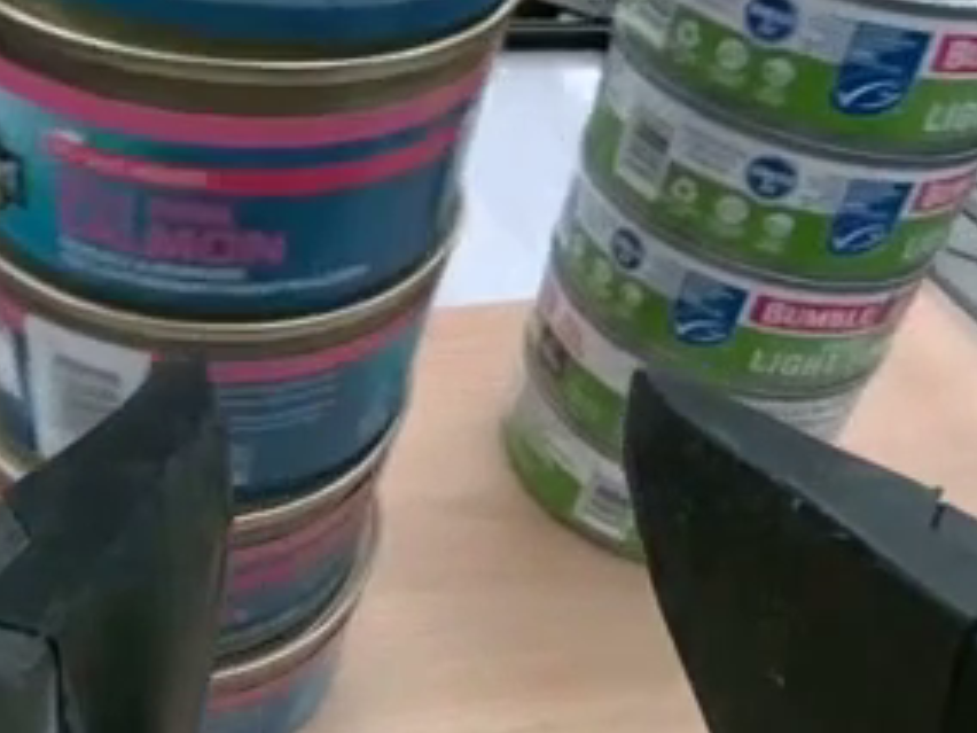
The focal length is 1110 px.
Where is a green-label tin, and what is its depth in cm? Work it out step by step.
Position in the image: (810, 211)
Edge pixels: (586, 128), (946, 233)
Size in pixels = sqrt((946 - 586)**2 + (233 - 128)**2) = 375 px
Actual size ~ 7.7 cm
Distance = focal length * actual size / size in pixels = 1110 * 7.7 / 375 = 22.8 cm
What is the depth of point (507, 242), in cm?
66.8
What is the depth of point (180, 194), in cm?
13.9
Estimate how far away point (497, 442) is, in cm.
31.4
